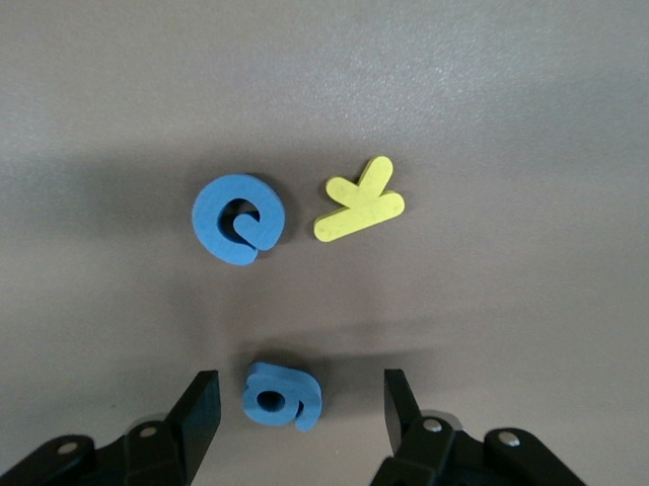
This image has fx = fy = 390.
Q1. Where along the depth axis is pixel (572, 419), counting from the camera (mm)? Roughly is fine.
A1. 173 millimeters

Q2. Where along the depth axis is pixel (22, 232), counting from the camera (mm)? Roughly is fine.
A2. 143 millimeters

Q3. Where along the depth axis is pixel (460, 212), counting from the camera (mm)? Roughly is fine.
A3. 147 millimeters

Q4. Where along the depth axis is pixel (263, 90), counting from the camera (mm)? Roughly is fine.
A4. 134 millimeters

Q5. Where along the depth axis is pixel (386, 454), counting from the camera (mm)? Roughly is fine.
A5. 174 millimeters

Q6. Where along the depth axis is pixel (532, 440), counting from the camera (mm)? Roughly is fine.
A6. 102 millimeters

